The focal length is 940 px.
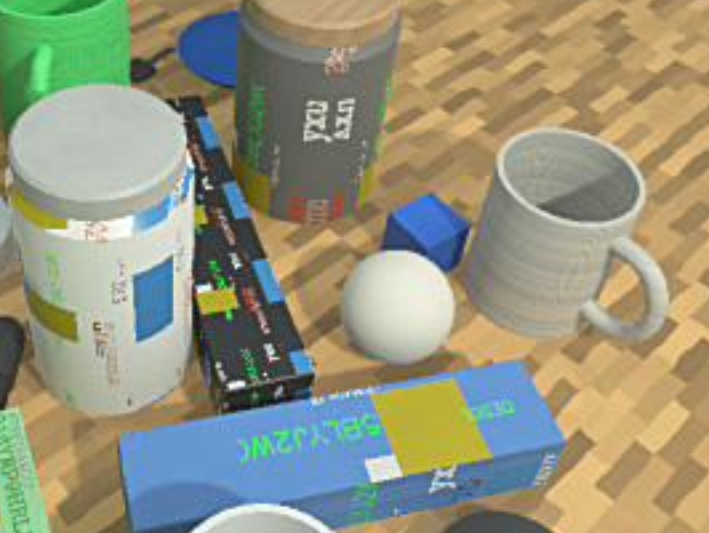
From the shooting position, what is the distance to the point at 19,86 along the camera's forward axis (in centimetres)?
50.3

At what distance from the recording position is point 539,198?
538mm

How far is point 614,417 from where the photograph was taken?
1.617 feet

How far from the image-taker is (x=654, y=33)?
734 mm

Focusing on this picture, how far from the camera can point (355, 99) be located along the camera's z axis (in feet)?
1.59

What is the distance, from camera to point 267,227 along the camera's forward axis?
1.793 ft

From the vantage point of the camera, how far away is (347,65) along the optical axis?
0.46 meters

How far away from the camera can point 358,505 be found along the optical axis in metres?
0.42

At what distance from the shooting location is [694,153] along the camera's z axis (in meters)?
0.64
